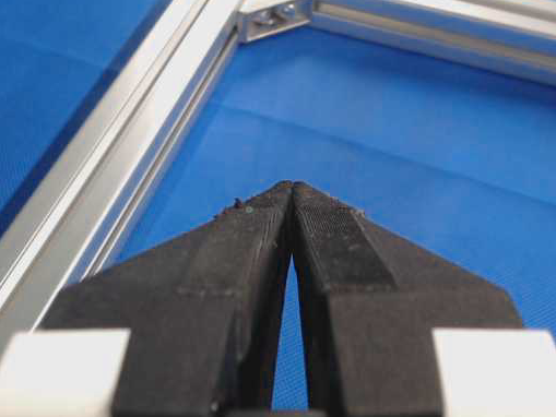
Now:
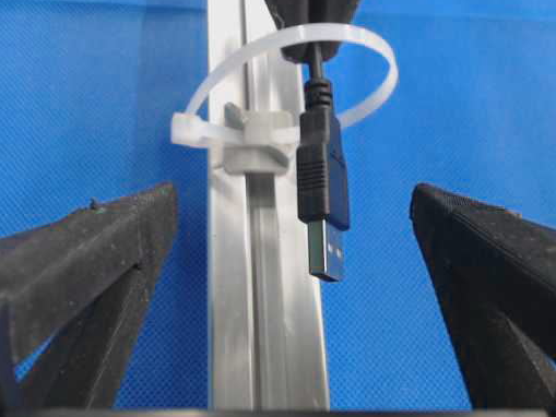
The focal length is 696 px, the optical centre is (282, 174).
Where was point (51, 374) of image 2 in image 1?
on the gripper
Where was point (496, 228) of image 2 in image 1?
on the gripper
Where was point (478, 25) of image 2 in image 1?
out of view
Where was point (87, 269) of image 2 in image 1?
on the gripper
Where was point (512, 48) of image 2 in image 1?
out of view
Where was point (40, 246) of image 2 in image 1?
on the gripper
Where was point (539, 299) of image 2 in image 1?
on the gripper
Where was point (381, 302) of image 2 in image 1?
out of view
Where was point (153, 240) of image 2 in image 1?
on the gripper
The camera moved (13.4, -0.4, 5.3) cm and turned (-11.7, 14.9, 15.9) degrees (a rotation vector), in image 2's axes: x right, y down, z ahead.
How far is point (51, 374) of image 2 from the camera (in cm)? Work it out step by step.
Match in image 1: it moves with the camera, so can't triangulate
Depth: about 11.2 cm
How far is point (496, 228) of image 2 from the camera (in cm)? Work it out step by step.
Match in image 1: it moves with the camera, so can't triangulate
Depth: about 11.4 cm
